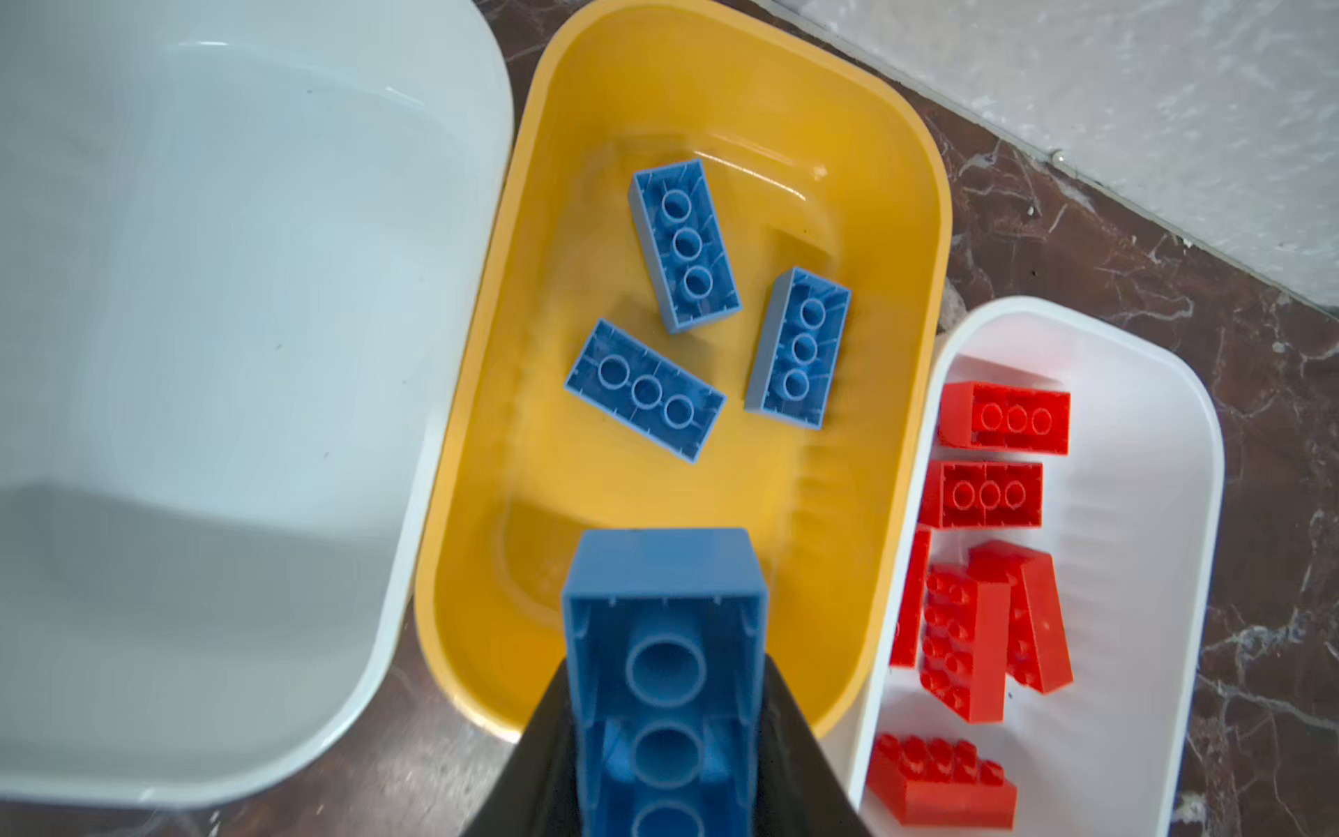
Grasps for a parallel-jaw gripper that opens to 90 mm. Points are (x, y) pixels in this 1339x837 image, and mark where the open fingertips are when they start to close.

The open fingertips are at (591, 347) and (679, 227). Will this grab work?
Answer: No

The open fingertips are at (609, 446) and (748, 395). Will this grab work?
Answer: No

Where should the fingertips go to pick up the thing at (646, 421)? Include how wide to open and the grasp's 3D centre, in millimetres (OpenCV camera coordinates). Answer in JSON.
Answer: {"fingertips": [[599, 306], [670, 485]], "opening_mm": 83, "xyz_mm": [-15, -8, 216]}

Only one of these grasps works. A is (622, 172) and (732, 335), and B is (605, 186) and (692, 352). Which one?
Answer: A

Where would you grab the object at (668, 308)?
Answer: [[622, 271], [729, 244]]

